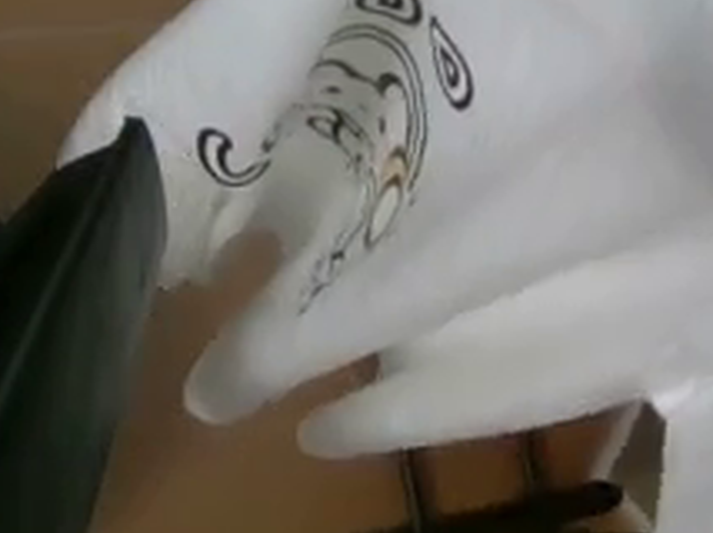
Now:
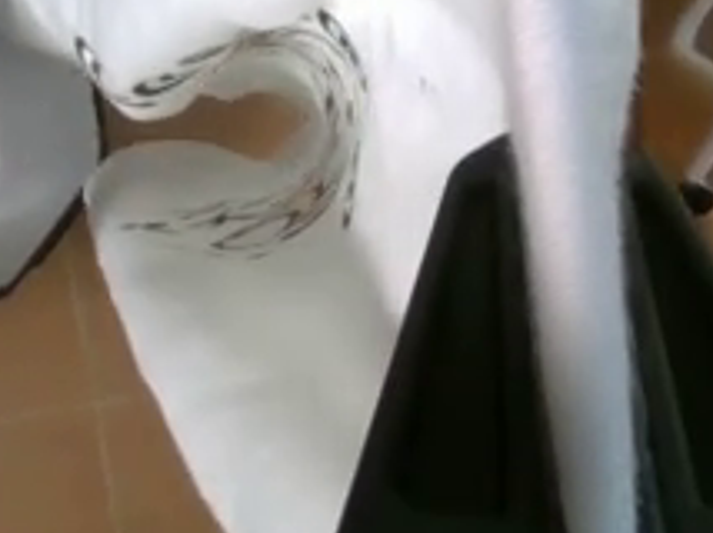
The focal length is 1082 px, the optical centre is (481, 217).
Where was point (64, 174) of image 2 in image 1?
out of view
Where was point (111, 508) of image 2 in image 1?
out of view
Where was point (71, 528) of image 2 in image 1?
out of view
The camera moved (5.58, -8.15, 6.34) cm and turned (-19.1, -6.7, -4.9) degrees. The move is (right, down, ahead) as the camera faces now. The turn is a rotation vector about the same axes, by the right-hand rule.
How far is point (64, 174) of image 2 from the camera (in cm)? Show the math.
Same point in image 1: out of view, so can't triangulate
Depth by eye ≈ 102.7 cm
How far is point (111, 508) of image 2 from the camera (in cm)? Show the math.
Same point in image 1: out of view, so can't triangulate
Depth by eye ≈ 132.7 cm
